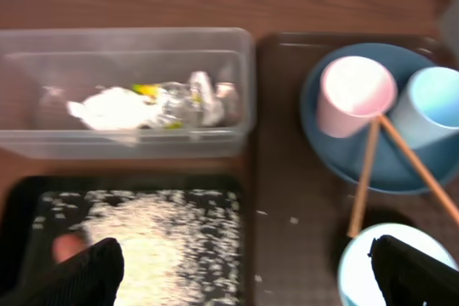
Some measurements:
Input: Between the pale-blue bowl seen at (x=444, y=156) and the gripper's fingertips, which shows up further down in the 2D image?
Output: The gripper's fingertips are further down in the 2D image.
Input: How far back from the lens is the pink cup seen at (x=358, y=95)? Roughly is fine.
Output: Estimated at 325 mm.
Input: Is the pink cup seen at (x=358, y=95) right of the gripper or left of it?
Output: The pink cup seen at (x=358, y=95)? right.
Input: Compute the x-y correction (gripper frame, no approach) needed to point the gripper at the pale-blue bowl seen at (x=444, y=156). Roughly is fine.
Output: The sideways and vertical offset from the gripper's axis to the pale-blue bowl seen at (x=444, y=156) is 238 mm right and 74 mm down.
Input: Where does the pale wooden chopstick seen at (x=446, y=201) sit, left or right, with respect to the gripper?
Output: Right, no doubt.
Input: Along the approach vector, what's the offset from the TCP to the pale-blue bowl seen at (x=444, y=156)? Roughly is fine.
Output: Approximately 222 mm.
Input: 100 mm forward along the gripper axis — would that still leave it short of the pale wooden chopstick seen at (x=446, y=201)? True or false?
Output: true
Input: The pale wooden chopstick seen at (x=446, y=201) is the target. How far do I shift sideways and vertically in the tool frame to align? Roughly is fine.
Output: Move the gripper 205 mm right and 94 mm down.
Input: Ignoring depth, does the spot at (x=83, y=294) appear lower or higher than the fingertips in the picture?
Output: The spot at (x=83, y=294) is lower in the picture.
